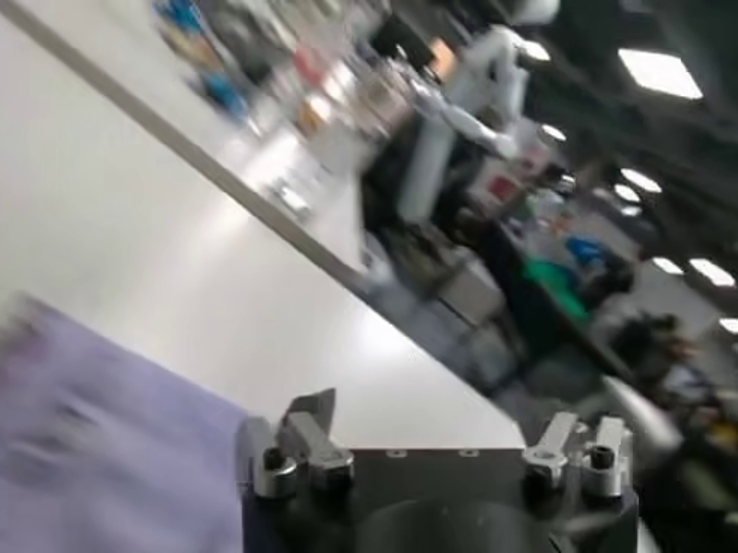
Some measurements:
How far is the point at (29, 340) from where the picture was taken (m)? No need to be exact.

I'd say 0.25 m.

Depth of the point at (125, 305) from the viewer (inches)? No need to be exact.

Close to 12 in.

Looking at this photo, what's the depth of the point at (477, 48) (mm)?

2049 mm from the camera.

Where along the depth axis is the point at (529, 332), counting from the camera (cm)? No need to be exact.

It's about 243 cm away.

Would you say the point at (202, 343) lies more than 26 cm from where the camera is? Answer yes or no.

yes

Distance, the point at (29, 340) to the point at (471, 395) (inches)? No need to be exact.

Estimated: 19 in.

